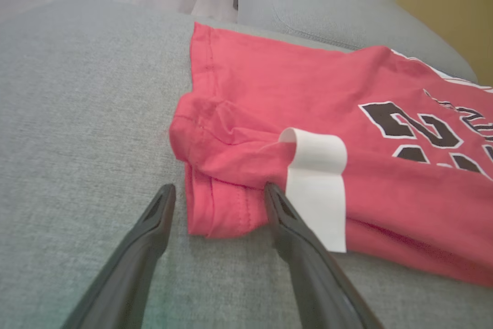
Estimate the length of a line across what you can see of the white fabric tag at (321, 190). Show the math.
Actual span: about 2.7 cm
Edges: (285, 190), (344, 190)
Apparent span = 344 - 285 = 59 px
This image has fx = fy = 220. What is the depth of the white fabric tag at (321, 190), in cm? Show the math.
Distance from the camera = focal length * actual span / apparent span = 220 * 2.7 / 59 = 10.1 cm
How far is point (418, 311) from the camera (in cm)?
9.8
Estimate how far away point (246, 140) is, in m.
0.116
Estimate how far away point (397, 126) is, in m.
0.161
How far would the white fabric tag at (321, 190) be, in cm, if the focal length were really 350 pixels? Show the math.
Distance from the camera = focal length * actual span / apparent span = 350 * 2.7 / 59 = 16.0 cm
